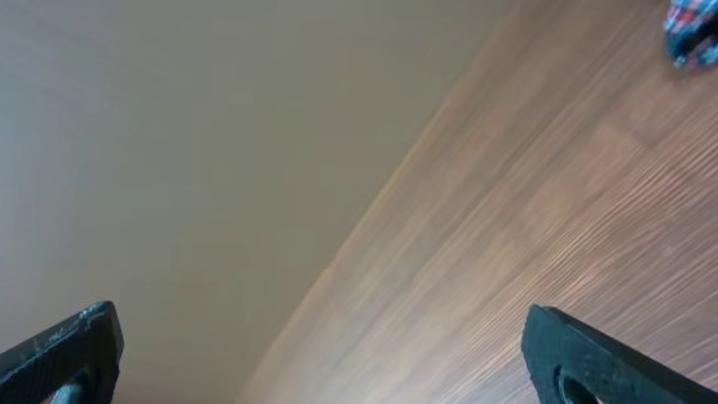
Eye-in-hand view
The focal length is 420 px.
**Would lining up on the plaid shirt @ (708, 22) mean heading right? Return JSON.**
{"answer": true}

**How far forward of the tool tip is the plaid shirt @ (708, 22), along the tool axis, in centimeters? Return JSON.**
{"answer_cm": 18.5}

